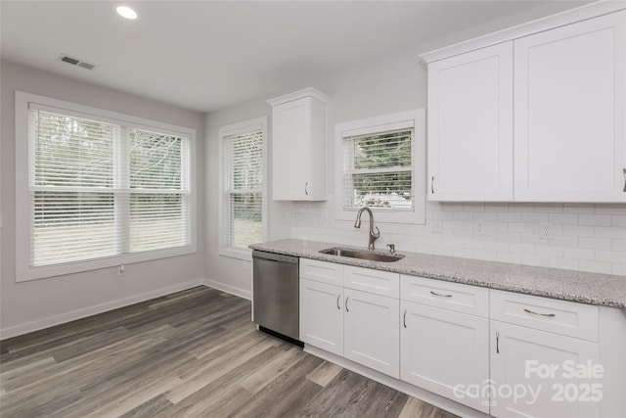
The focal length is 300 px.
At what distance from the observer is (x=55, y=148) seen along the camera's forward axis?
3287mm

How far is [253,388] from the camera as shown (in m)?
2.23

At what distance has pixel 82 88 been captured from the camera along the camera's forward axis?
3.46m

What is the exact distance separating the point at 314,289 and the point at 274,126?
1.81 m

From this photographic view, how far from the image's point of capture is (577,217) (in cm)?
201

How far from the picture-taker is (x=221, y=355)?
2.68m

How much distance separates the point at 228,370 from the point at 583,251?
2770mm

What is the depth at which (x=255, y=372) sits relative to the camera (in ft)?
7.95

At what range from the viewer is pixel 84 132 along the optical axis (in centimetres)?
351

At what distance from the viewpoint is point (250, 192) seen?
4.21 metres

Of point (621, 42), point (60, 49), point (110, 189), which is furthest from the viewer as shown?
point (110, 189)

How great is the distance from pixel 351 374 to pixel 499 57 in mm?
2579

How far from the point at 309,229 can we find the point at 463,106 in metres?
2.00

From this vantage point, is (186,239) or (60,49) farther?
(186,239)

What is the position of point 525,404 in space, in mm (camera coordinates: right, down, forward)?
(1210, 1113, 1684)

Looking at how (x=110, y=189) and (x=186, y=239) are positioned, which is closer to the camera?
(x=110, y=189)

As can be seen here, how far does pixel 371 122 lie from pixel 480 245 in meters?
1.49

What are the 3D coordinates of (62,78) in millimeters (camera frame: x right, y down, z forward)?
(-2805, -1454, 3309)

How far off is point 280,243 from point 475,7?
2.66 meters

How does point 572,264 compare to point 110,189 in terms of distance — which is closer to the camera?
point 572,264

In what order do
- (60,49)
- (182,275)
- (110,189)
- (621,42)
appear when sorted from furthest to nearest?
1. (182,275)
2. (110,189)
3. (60,49)
4. (621,42)

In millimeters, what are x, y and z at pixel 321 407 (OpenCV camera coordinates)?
(57, 1356, 2021)

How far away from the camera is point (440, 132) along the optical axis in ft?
7.39
